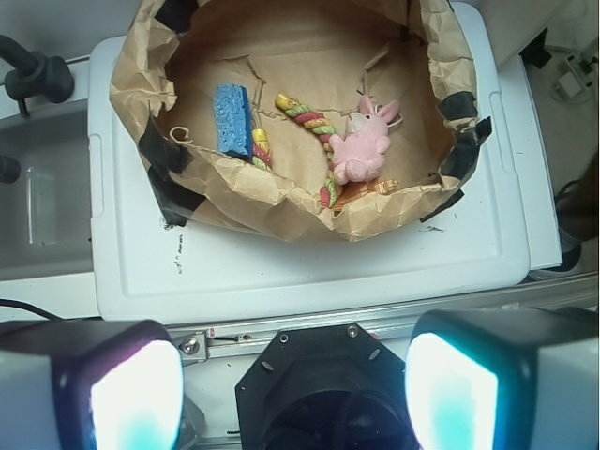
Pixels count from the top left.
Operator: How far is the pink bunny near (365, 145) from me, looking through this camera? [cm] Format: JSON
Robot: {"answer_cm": 25}
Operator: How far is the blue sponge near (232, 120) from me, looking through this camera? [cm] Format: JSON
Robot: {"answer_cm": 27}
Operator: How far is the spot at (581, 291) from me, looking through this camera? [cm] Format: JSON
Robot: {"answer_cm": 28}
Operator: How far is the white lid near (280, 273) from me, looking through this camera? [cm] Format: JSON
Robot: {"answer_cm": 29}
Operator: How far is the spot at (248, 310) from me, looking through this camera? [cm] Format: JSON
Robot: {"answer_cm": 28}
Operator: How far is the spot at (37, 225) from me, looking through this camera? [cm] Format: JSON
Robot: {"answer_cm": 30}
